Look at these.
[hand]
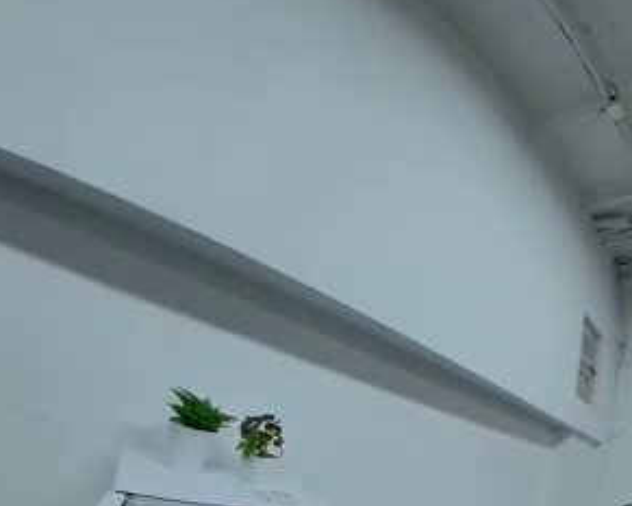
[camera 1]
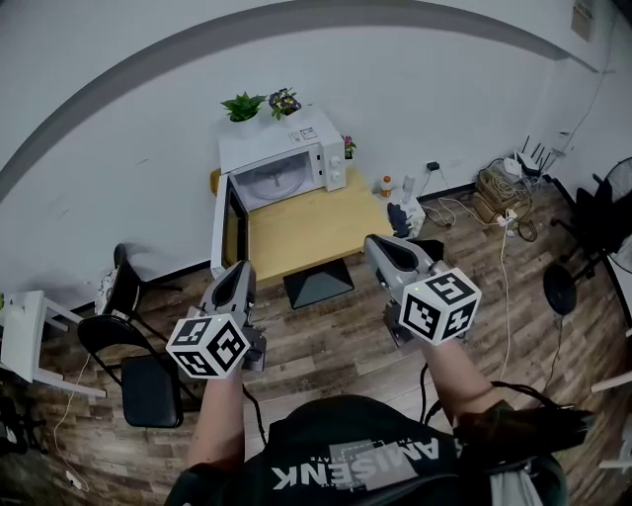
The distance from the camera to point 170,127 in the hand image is 796 mm.
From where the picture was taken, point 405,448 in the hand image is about 1007 mm away.
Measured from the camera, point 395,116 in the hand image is 1190 mm away.
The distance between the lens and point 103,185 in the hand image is 691 mm.
